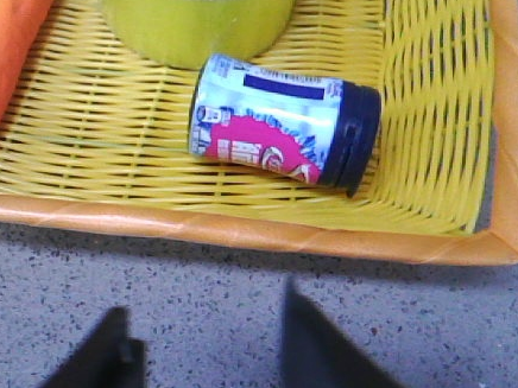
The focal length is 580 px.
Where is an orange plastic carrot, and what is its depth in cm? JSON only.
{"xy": [2, 29], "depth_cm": 28.7}
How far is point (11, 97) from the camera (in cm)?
29.1
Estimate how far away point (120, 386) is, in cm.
10.5
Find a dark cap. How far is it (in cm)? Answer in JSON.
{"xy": [352, 138], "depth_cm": 24.3}
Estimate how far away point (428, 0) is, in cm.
30.0
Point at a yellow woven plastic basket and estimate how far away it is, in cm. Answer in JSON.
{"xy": [440, 94], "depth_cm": 26.9}
